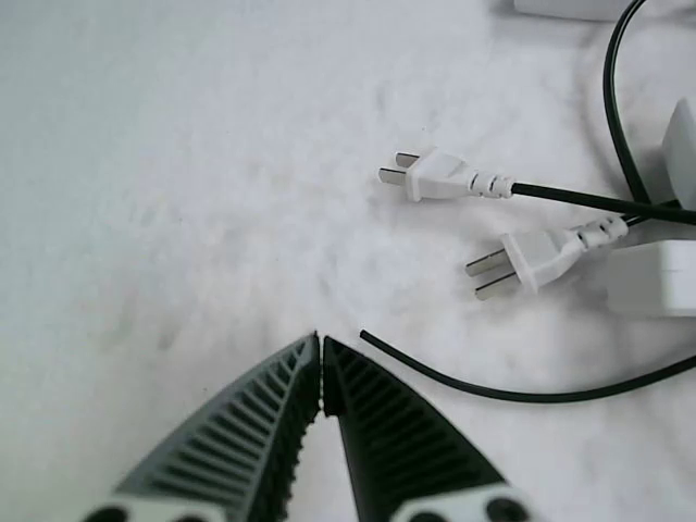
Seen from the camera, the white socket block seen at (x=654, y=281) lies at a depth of 132 millimeters.
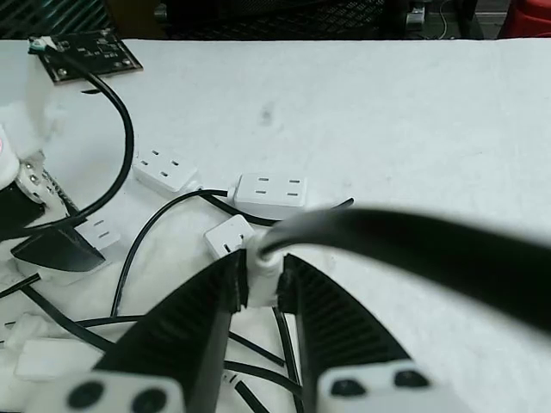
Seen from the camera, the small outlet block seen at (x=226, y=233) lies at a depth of 249 millimeters.
